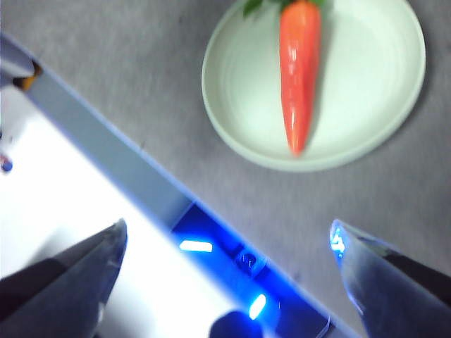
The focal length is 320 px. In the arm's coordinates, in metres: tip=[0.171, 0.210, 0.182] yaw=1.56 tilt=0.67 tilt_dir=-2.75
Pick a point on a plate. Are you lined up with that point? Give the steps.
Plate: pixel (373, 52)
Spot straight below the gripper: (282, 238)
Error right in the picture ≈ 0.088 m
Error up in the picture ≈ 0.166 m
Picture right, in the arm's axes = (cos(yaw), sin(yaw)) = (cos(1.56), sin(1.56)) = (0.011, 1.000)
Picture up, in the arm's axes = (-sin(yaw), cos(yaw)) = (-1.000, 0.011)
Move = error right · picture right + error up · picture up = 0.088 · (0.011, 1.000) + 0.166 · (-1.000, 0.011) = (-0.165, 0.090) m
Goal = tip + move = (0.171, 0.210) + (-0.165, 0.090) = (0.006, 0.300) m
Length of the move = √((-0.165)² + 0.090²) = 0.188 m
Lined up (within 0.02 m)? 0.188 ≥ 0.02, so no
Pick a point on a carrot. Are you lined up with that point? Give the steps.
Carrot: pixel (299, 34)
Spot straight below the gripper: (282, 238)
Error right in the picture ≈ 0.025 m
Error up in the picture ≈ 0.174 m
Picture right, in the arm's axes = (cos(yaw), sin(yaw)) = (cos(1.56), sin(1.56)) = (0.011, 1.000)
Picture up, in the arm's axes = (-sin(yaw), cos(yaw)) = (-1.000, 0.011)
Move = error right · picture right + error up · picture up = 0.025 · (0.011, 1.000) + 0.174 · (-1.000, 0.011) = (-0.174, 0.027) m
Goal = tip + move = (0.171, 0.210) + (-0.174, 0.027) = (-0.003, 0.237) m
Length of the move = √((-0.174)² + 0.027²) = 0.176 m
Lined up (within 0.02 m)? 0.176 ≥ 0.02, so no
